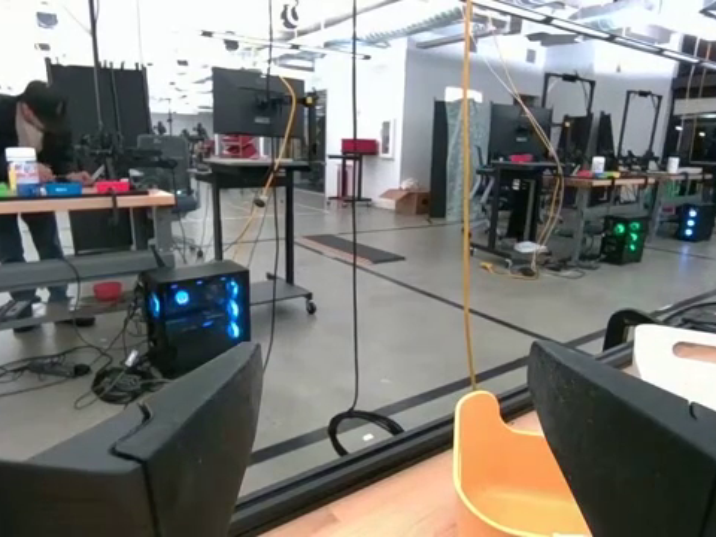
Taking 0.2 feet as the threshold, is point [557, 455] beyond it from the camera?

yes

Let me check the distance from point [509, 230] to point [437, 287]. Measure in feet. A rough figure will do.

5 feet

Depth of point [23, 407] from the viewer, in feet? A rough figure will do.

6 feet

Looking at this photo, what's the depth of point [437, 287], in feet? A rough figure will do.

11 feet

